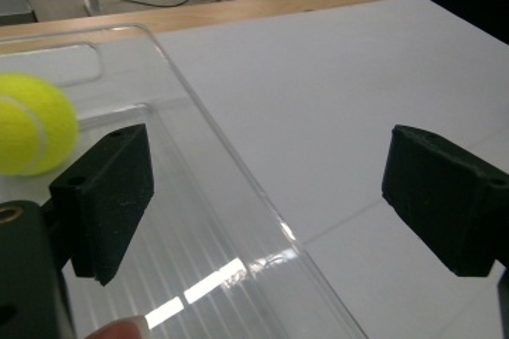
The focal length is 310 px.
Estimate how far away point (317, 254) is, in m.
0.213
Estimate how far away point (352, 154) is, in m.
0.284
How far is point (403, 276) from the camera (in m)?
0.214
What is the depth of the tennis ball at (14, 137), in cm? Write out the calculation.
Actual span: about 6.1 cm
Edges: (14, 72), (14, 175)
Span in the image = 175 - 72 = 103 px
Depth = focal length * actual span / span in the image = 310 * 6.1 / 103 = 18.4 cm
